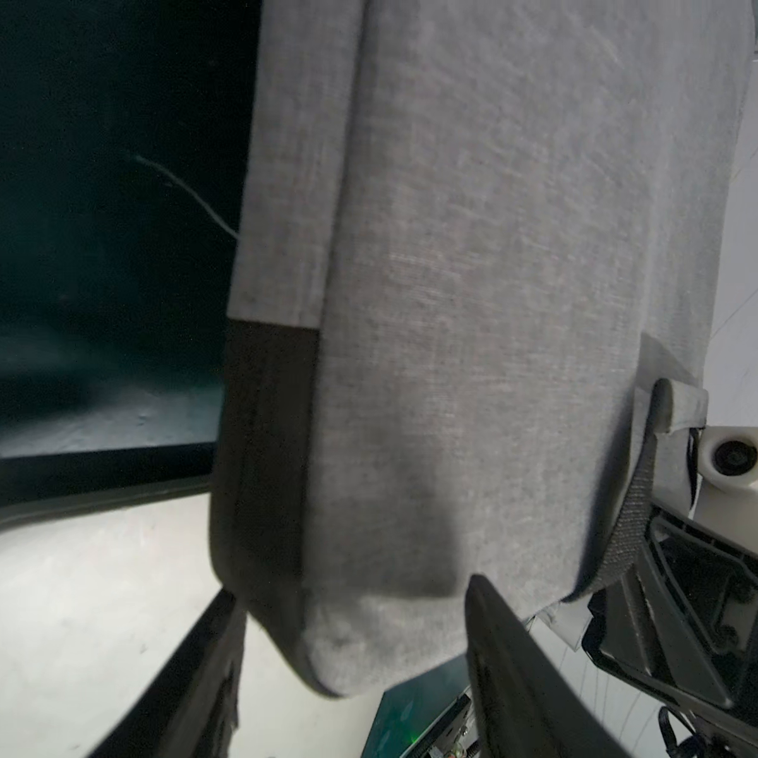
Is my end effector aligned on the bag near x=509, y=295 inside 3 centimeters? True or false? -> false
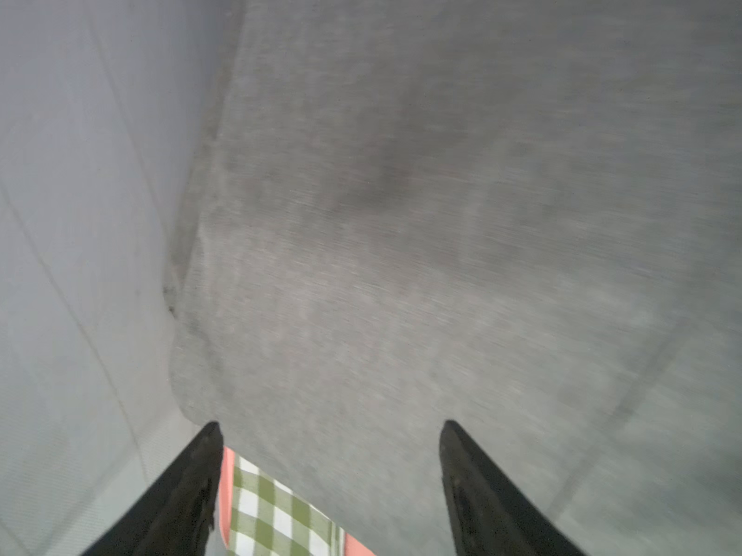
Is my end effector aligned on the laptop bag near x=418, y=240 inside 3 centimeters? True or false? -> false
